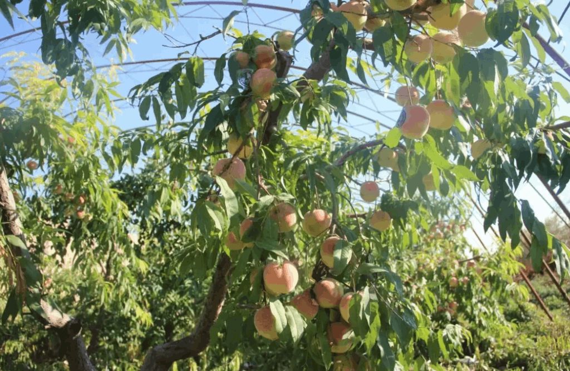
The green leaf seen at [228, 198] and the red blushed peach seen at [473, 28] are 0.6 m apart.
